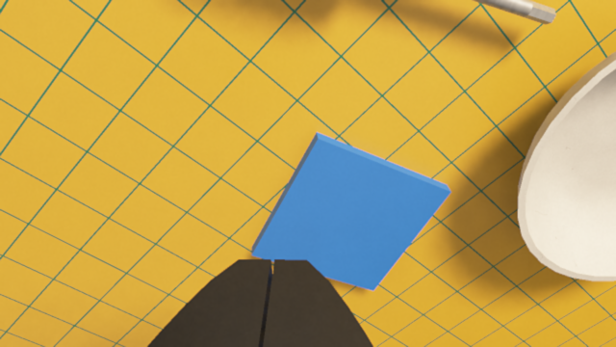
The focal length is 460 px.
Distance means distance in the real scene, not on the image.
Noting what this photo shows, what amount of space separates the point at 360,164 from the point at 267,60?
0.057 metres

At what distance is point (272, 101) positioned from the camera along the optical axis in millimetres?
177

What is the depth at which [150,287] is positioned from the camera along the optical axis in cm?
22.4

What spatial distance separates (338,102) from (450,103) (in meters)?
0.046

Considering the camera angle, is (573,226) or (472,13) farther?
(573,226)

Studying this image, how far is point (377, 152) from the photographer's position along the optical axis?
194 mm

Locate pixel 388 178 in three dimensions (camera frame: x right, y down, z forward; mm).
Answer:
(34, 2, 195)

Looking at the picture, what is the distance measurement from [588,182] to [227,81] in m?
0.167

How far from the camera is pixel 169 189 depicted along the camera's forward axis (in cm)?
19.4

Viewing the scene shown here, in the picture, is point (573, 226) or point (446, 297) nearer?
point (573, 226)

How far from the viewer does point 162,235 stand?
8.16 inches

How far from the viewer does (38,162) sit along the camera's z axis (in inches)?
7.12

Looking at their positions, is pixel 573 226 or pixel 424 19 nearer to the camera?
pixel 424 19

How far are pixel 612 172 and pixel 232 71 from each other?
0.571 ft

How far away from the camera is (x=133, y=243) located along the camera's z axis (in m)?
0.208

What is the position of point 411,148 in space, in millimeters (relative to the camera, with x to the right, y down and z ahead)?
(44, -10, 195)

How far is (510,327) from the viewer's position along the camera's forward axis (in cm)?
27.0
